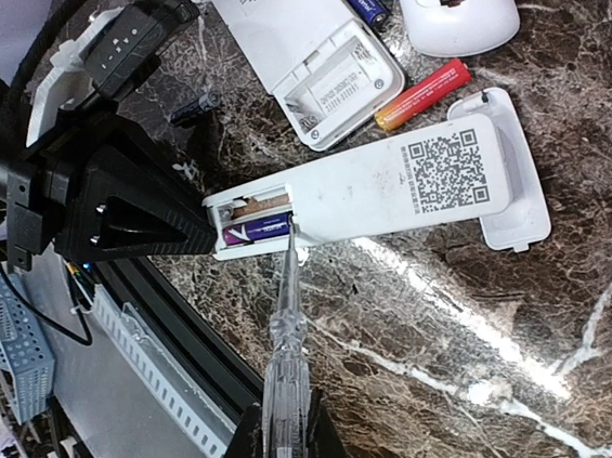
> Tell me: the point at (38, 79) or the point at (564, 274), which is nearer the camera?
The point at (564, 274).
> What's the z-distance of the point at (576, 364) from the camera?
Approximately 120 mm.
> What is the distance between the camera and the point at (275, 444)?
Approximately 71 mm.
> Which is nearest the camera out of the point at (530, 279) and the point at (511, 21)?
The point at (511, 21).
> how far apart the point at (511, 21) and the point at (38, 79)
Approximately 532 mm.
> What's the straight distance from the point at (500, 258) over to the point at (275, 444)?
Approximately 112 mm.
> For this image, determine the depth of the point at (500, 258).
Approximately 135 mm.
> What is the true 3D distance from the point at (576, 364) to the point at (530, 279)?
Approximately 44 mm.
